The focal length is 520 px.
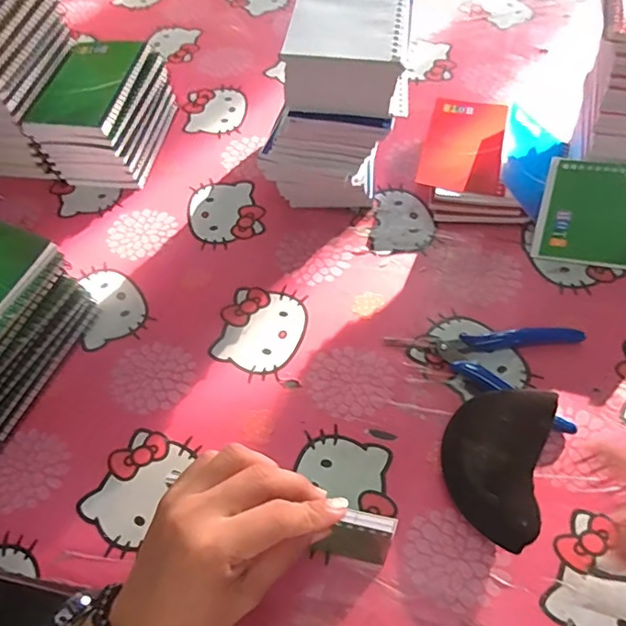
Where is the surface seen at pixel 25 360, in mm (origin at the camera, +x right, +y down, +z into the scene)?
(-220, 37, 400)

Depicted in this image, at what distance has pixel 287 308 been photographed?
0.451 metres

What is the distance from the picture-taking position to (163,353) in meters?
0.436

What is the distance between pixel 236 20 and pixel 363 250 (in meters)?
0.431

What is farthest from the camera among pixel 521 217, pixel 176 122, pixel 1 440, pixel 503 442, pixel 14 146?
pixel 176 122

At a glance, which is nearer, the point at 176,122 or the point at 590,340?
the point at 590,340

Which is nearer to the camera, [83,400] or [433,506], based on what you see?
[433,506]

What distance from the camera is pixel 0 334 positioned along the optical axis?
36.8 centimetres

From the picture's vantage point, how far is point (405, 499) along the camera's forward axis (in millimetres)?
355

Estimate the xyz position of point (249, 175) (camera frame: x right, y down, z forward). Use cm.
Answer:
(-6.5, -14.1, 54.6)

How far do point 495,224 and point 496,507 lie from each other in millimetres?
263

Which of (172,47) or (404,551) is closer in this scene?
(404,551)

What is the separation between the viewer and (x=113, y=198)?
1.773 ft

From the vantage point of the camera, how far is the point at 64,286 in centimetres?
41.5

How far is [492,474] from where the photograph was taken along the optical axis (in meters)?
0.329

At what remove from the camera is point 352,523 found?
276 millimetres

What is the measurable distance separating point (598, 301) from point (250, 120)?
403 millimetres

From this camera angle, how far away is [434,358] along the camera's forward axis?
0.412 metres

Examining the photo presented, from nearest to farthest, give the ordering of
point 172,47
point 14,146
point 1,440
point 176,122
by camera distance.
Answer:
point 1,440
point 14,146
point 176,122
point 172,47

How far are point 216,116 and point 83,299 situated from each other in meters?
0.276

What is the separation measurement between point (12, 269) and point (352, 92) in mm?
280

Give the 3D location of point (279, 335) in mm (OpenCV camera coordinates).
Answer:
(-28, 20, 435)

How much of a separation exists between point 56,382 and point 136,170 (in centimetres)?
22.9
